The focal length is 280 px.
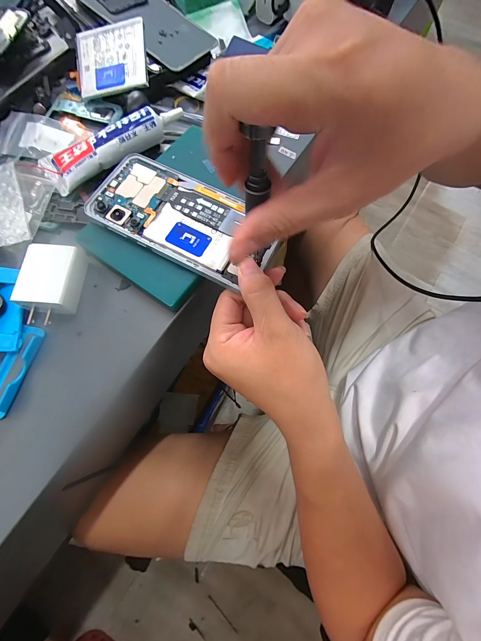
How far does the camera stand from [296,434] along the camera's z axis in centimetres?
20.7

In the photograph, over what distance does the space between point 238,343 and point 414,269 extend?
1.09 meters

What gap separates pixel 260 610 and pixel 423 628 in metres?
0.77

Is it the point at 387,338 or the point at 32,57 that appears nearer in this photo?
the point at 32,57

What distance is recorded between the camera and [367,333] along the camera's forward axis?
1.508 feet

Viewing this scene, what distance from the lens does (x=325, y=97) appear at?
110mm

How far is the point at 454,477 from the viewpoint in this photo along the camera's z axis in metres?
0.21

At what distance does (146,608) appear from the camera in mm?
731

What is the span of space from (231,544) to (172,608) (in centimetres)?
63.4

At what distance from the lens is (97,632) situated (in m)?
0.70

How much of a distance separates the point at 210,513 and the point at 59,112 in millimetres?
491

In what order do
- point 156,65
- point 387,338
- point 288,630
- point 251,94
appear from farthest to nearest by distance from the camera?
point 288,630
point 387,338
point 156,65
point 251,94

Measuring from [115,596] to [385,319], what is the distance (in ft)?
3.19

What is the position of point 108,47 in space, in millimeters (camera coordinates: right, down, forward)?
(-134, -277, 282)

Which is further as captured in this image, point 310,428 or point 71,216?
point 71,216

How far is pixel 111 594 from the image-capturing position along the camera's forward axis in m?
0.74

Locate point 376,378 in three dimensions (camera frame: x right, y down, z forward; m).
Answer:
(0.185, 0.080, 0.378)

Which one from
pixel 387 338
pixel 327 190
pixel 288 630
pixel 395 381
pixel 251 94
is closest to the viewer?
pixel 251 94

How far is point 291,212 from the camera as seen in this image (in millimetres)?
148

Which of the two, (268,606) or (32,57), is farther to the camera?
(268,606)

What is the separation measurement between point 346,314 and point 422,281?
76.8 centimetres

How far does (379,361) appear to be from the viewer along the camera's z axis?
397mm

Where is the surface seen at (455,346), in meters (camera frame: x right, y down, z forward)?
(0.248, 0.030, 0.321)
